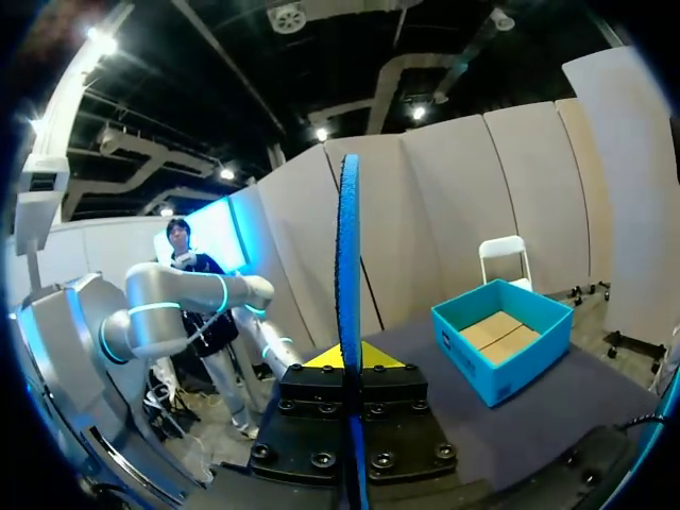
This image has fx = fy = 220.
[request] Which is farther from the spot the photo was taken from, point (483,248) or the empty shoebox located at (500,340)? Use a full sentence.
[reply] Between point (483,248) and the empty shoebox located at (500,340), the more distant from the lens is point (483,248).
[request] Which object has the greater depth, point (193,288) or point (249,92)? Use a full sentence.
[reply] Between point (193,288) and point (249,92), the object deeper in the scene is point (249,92).
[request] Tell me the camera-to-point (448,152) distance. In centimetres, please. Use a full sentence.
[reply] The z-distance from the camera to point (448,152) is 164 cm.
